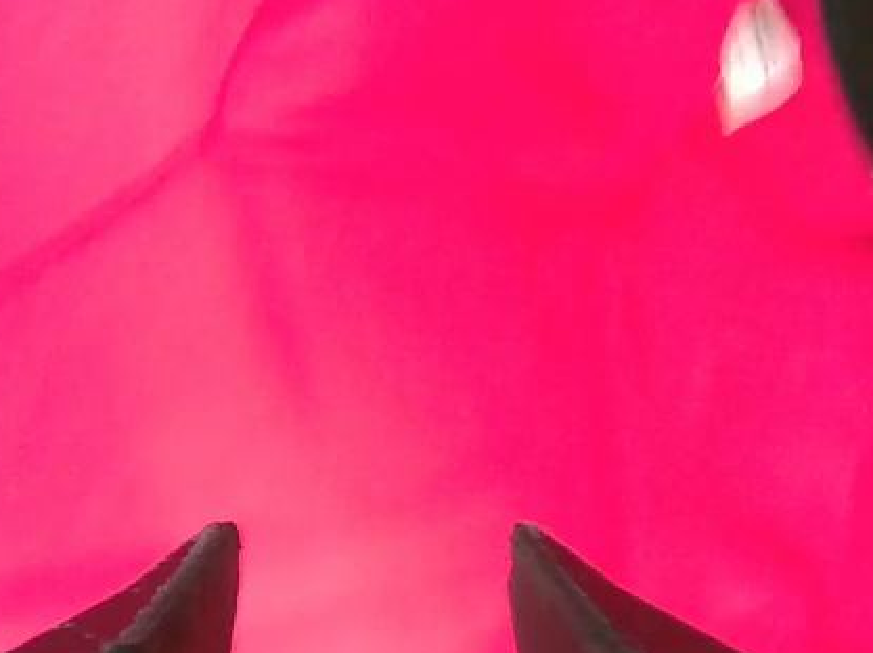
Operator: Could you estimate how far the cloth seen at 363,245 is from the camera? (in cm) Answer in a sentence.
Robot: I'd estimate 28.0 centimetres.
Operator: how far left-right is the cloth seen at 363,245 relative to the hand
(in cm) Answer in a sentence.
Robot: It comes to 0.3 centimetres left.
